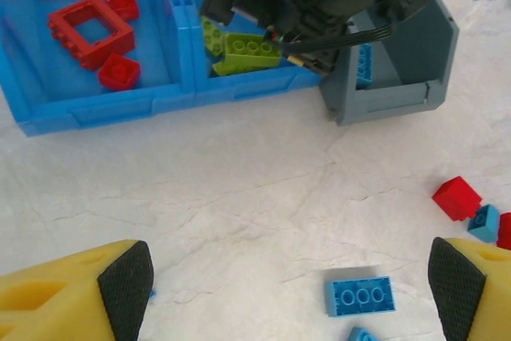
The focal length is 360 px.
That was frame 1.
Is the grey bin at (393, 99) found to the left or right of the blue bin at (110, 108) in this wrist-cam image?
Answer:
right
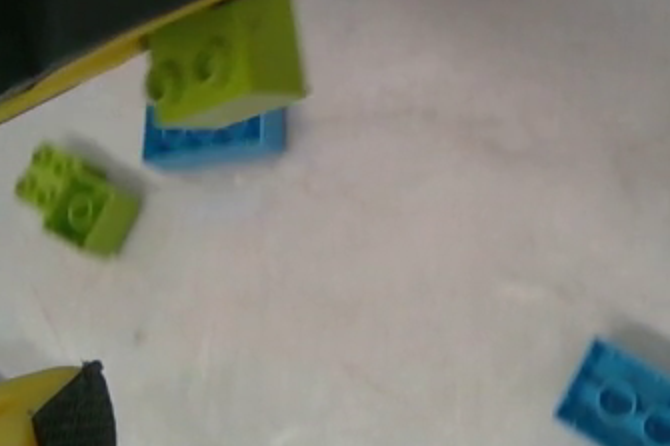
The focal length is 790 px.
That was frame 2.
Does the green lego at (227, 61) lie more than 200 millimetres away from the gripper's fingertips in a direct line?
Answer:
No
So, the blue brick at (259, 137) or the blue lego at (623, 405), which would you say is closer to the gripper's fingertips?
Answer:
blue lego
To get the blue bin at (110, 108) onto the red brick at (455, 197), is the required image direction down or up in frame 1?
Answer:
down
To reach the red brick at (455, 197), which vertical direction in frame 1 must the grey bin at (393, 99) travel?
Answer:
down
